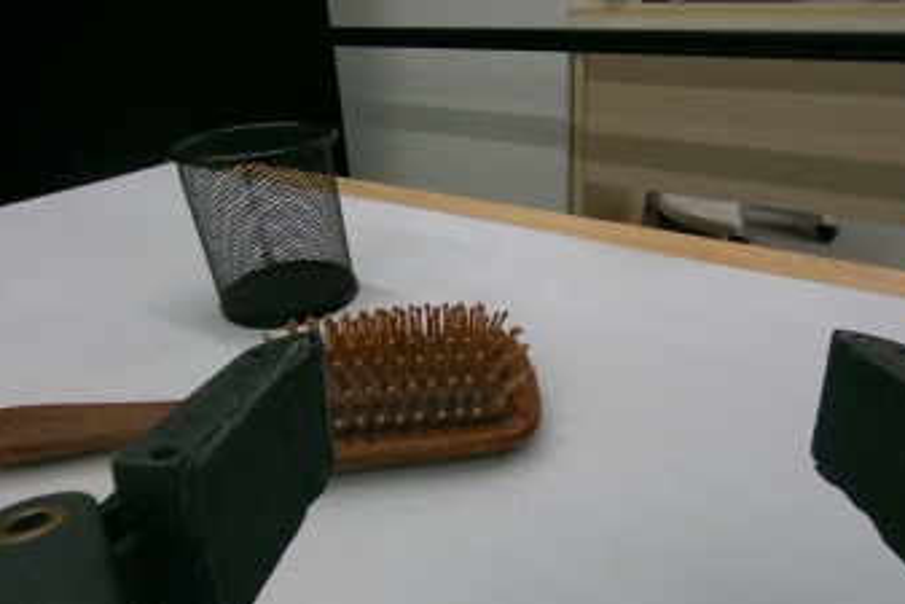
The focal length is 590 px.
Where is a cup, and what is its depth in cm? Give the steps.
Pixel: (256, 167)
Edges: (199, 234), (343, 215)
Size in pixels = √((343 - 199)² + (234 - 215)²) = 145 px
Real size ≈ 7.6 cm
Distance from the camera = focal length · real size / size in pixels = 590 · 7.6 / 145 = 30.9 cm
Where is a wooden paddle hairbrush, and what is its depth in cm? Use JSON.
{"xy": [431, 374], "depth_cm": 23.9}
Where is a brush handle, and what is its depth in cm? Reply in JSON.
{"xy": [22, 436], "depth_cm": 23.3}
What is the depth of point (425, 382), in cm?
23.6
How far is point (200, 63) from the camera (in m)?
1.467
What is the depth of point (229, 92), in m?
1.546
